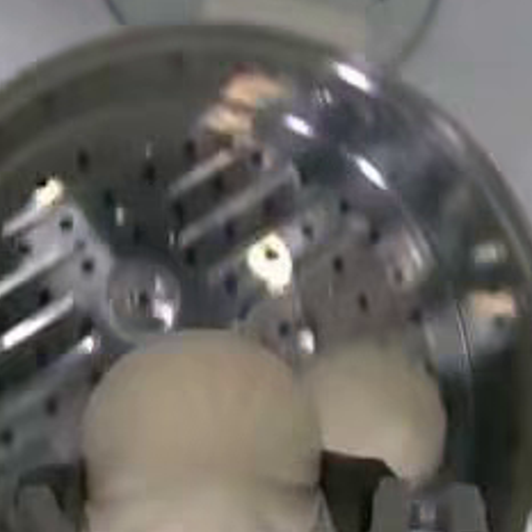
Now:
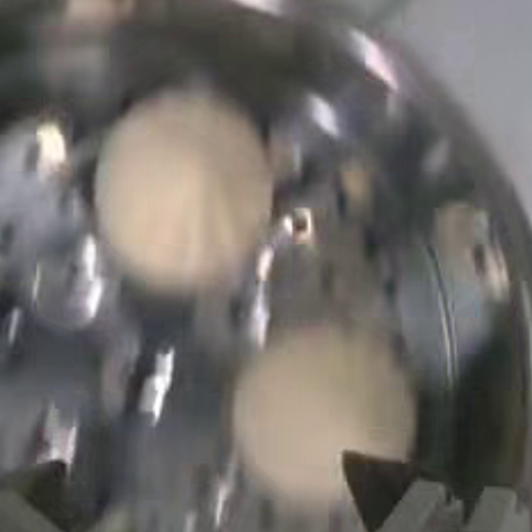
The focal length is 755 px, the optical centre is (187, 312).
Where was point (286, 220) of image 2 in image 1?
[326, 252]
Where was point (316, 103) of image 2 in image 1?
[355, 153]
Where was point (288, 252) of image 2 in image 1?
[328, 279]
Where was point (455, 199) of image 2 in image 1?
[478, 237]
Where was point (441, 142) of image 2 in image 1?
[467, 189]
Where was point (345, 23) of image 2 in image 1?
[390, 91]
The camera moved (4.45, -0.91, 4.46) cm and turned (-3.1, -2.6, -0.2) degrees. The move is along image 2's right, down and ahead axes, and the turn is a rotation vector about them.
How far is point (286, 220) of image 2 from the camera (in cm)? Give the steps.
In image 1: (326, 252)
Lens distortion: small
Without the rotation = (326, 252) rotated by (3.1, 2.6, 0.2) degrees = (363, 210)
Parallax in x = 363 - 286 = 77 px
Pixels from centre = 363 - 187 = 176 px
Depth = (focal length * move right - pixels from centre * move ahead) / parallax = (755 * 4.45 - 176 * 4.46) / 77 = (3359.75 - 784.96) / 77 = 2574.79 / 77 = 33.4 cm
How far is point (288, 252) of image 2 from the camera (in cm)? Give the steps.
In image 1: (328, 279)
Lens distortion: small
Without the rotation = (328, 279) rotated by (3.1, 2.6, 0.2) degrees = (365, 238)
Parallax in x = 365 - 288 = 77 px
Pixels from centre = 365 - 187 = 178 px
Depth = (focal length * move right - pixels from centre * move ahead) / parallax = (755 * 4.45 - 178 * 4.46) / 77 = (3359.75 - 793.88) / 77 = 2565.87 / 77 = 33.3 cm
